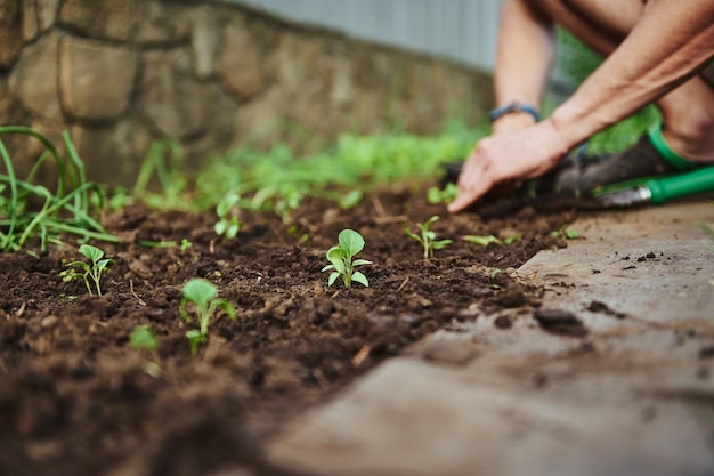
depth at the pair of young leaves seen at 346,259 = 0.93 metres
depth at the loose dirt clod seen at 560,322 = 0.79 metres
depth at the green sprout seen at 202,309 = 0.80 metres
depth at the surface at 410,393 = 0.69 metres
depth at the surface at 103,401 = 0.70 metres
